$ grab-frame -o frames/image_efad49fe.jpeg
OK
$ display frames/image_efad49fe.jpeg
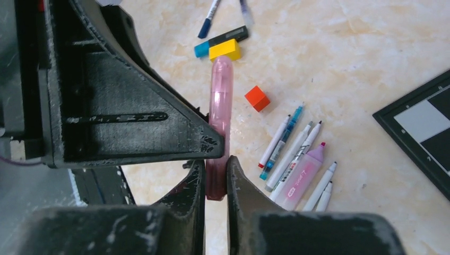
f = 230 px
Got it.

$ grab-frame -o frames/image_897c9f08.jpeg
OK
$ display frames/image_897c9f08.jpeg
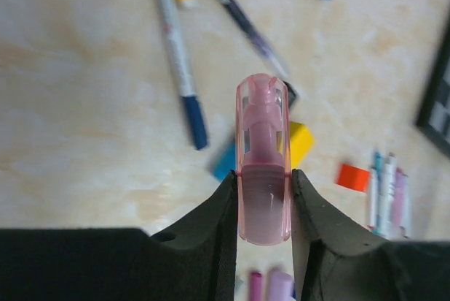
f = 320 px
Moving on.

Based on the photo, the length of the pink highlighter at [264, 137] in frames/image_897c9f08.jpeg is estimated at 8 cm.
